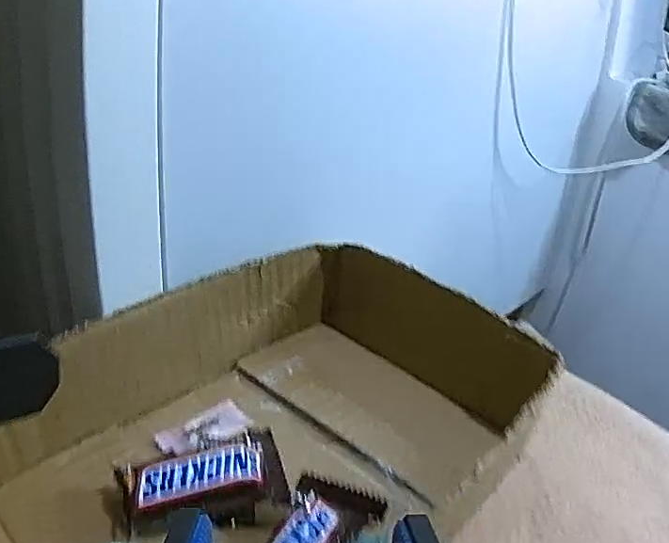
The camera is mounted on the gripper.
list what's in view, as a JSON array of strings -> ["open cardboard box", "Snickers bar", "second brown-wrapped candy bar", "small pink and white wrapper", "white cable", "white panel", "dark gripper tips"]
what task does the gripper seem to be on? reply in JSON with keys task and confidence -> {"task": "picking up or placing wrapped candy in an open box", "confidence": "medium"}
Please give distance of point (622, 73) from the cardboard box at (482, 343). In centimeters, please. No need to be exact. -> It's about 59 centimetres.
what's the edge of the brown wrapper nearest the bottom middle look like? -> zigzag, serrated edge
